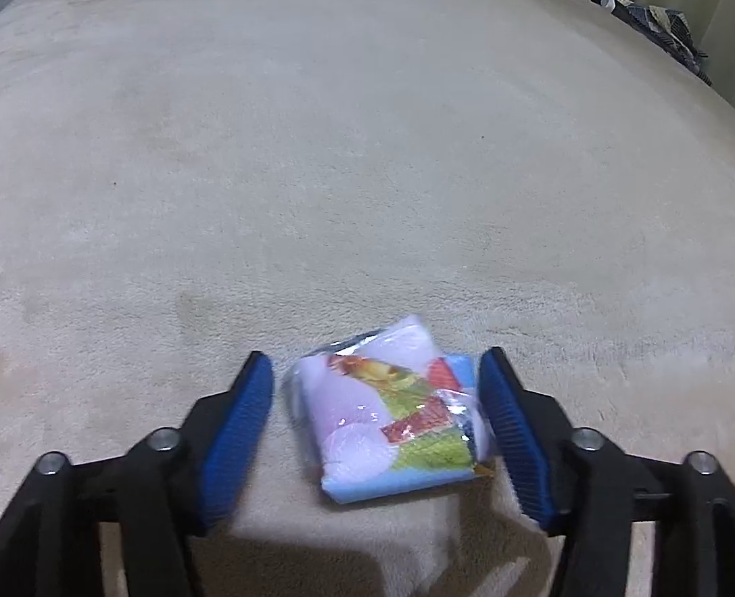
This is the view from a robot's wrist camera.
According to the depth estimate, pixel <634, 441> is 13.2 cm from the camera.
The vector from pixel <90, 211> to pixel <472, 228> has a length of 16.3 cm.
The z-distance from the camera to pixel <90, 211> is 14.1 cm.
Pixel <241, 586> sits 9.0 cm from the camera.
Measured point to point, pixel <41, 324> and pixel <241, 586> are 10.4 cm apart.
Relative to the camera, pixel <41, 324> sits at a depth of 11.1 cm.
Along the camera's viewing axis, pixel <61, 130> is 16.6 cm out.
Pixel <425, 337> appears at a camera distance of 11.7 cm.
